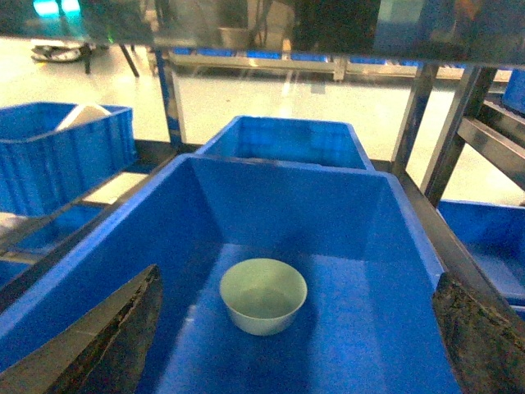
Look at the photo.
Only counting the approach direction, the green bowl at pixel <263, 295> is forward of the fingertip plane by 28 centimeters.
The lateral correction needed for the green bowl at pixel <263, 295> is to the left.
